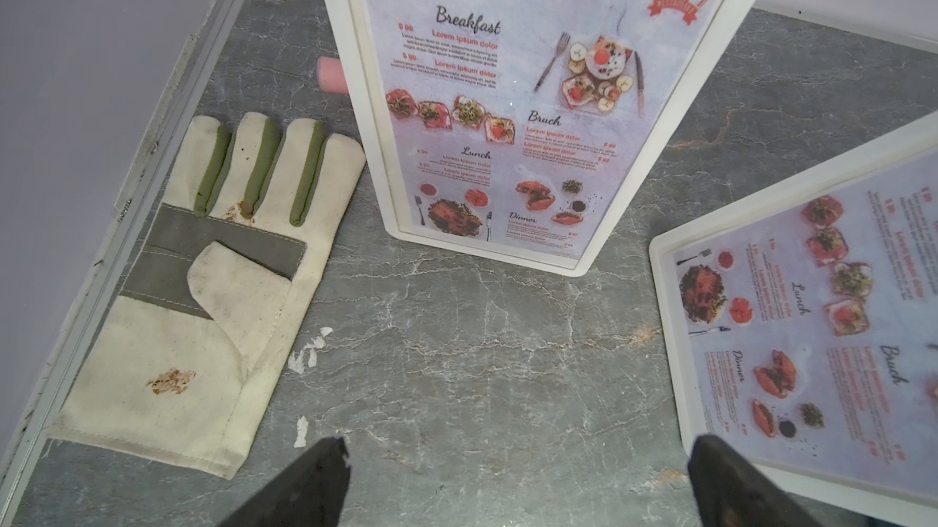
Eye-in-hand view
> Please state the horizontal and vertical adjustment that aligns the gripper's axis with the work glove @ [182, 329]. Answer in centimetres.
24.6 centimeters left and 7.8 centimeters down
